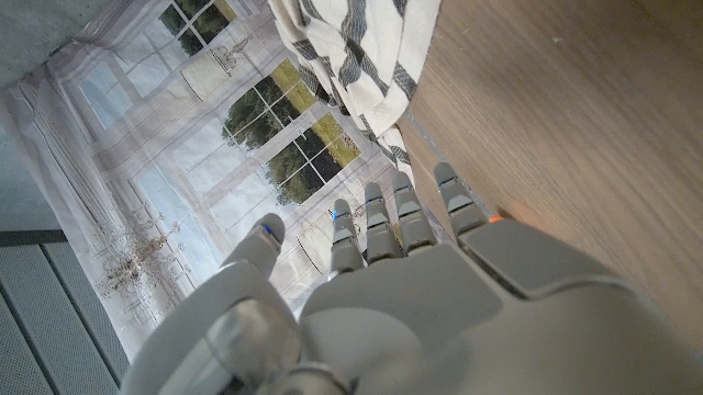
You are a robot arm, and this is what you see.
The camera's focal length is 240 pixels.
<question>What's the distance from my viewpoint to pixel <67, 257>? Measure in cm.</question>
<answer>Around 121.6 cm.</answer>
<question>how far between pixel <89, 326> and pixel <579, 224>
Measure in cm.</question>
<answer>Around 183.8 cm.</answer>
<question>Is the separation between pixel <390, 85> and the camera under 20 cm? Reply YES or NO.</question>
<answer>NO.</answer>
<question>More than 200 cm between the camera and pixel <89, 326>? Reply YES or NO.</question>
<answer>NO.</answer>
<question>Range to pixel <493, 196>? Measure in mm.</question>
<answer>Around 305 mm.</answer>
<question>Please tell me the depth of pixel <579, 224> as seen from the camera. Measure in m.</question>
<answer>Around 0.211 m.</answer>
